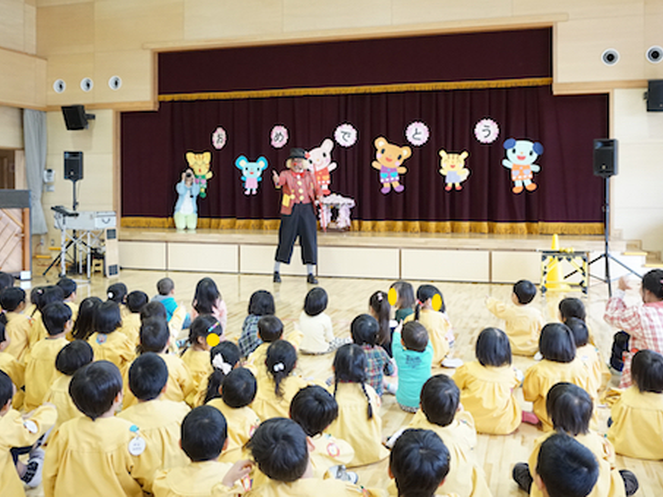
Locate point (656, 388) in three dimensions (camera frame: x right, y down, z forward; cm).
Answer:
(130, 56, 264)

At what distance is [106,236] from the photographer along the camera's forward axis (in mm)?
8236

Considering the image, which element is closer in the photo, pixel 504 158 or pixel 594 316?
pixel 594 316

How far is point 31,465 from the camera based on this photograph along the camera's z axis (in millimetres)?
2443

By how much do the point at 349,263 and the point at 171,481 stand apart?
21.3ft

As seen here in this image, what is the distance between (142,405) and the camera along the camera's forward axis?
7.44ft

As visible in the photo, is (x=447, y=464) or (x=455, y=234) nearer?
(x=447, y=464)

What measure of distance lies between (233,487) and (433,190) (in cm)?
791

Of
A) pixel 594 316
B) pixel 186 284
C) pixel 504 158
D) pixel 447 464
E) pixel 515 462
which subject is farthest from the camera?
pixel 504 158

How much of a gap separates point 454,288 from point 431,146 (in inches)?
107

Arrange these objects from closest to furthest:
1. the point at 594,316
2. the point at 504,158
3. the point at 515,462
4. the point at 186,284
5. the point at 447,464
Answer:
the point at 447,464 → the point at 515,462 → the point at 594,316 → the point at 186,284 → the point at 504,158

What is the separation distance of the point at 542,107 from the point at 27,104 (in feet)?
24.8

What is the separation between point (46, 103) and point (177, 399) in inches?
339

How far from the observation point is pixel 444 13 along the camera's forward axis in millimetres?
8471

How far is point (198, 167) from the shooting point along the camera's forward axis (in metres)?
10.3

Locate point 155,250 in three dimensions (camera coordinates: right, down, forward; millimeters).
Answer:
(-2466, 31, 9038)

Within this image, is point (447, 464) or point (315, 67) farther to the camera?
point (315, 67)

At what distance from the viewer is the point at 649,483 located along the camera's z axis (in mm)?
2529

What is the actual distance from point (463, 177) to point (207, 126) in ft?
13.3

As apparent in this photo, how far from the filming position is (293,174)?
767 cm

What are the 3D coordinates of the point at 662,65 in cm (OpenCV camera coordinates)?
(399, -222, 796)

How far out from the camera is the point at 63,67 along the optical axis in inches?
393

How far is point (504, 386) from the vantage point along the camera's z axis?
9.68 ft
